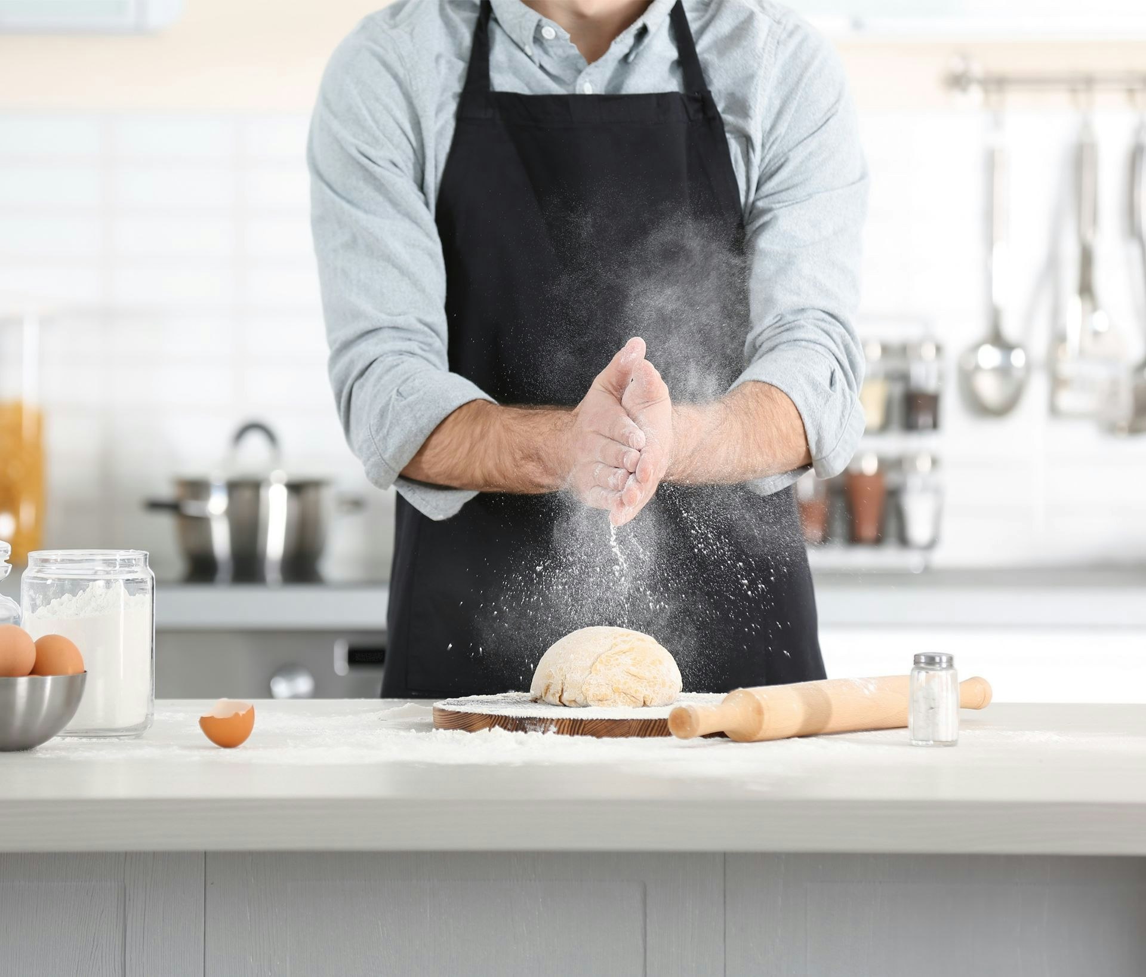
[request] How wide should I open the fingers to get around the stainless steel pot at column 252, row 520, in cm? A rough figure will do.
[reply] 18
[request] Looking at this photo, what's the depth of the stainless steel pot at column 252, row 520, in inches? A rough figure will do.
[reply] 96
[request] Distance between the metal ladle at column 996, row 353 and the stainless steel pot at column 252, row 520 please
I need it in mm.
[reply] 960
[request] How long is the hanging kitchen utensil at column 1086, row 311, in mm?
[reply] 388
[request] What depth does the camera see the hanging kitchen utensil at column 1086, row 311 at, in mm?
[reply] 2699
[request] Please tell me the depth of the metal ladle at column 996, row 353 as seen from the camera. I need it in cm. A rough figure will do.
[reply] 270
